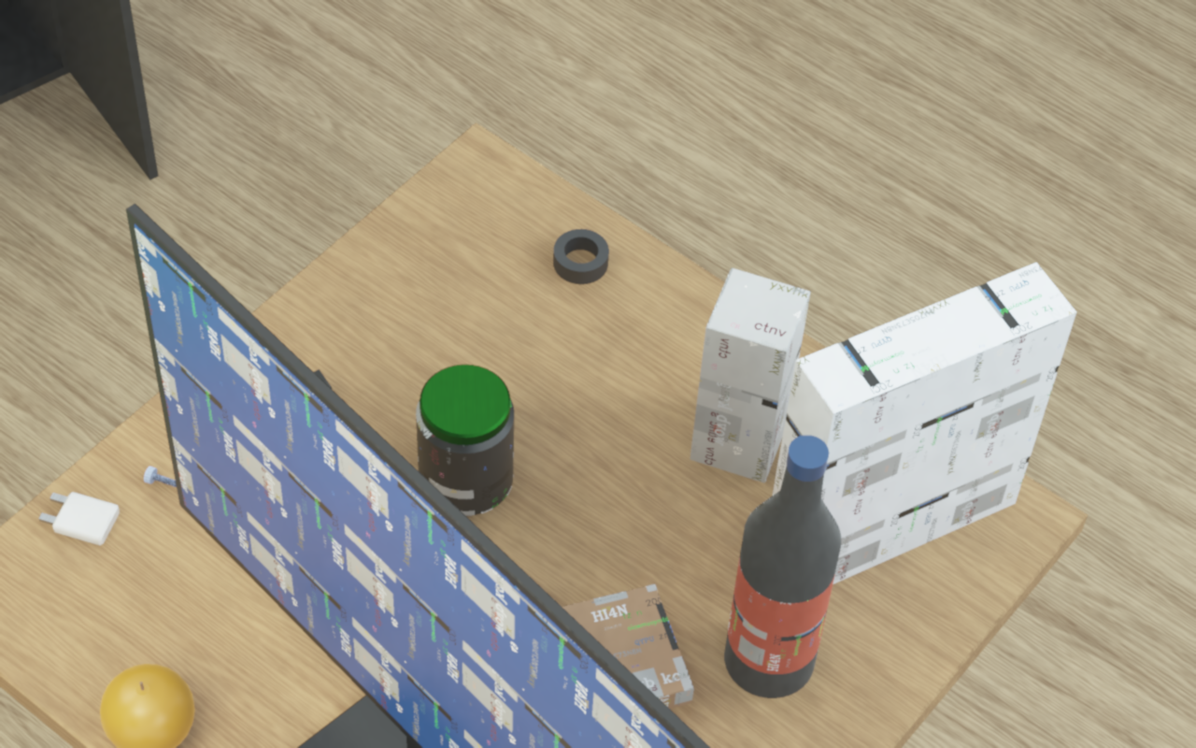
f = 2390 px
Say how far the surface at 652,93 is from the surface at 661,613.
a) 0.87m b) 1.74m
b
Say how far the box at 930,414 is from the bolt at 153,476.
a) 1.37m b) 0.33m c) 0.67m
c
Say how far the surface at 557,330 is from the bottle at 784,580.
a) 2.13m b) 0.98m c) 0.21m d) 0.45m
d
Say how far the surface at 469,398 is from the surface at 794,73.
a) 0.95m b) 1.76m
b
Say how far the surface at 1051,109 is from the surface at 134,553.
a) 1.01m b) 0.52m c) 0.26m d) 2.00m
d
